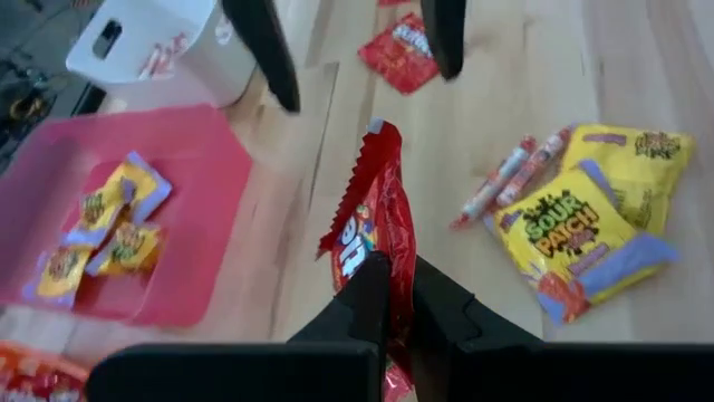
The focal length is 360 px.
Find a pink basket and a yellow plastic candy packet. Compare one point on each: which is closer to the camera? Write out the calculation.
Pink basket: at (73, 151), depth ≈ 41.4 cm
Yellow plastic candy packet: at (581, 252), depth ≈ 21.1 cm
Compare the depths: 21.1 < 41.4
Closer: yellow plastic candy packet
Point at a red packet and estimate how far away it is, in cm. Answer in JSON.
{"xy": [397, 55], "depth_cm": 34.5}
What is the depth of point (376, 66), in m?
0.351
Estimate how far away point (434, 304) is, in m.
0.072
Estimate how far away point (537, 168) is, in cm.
24.8
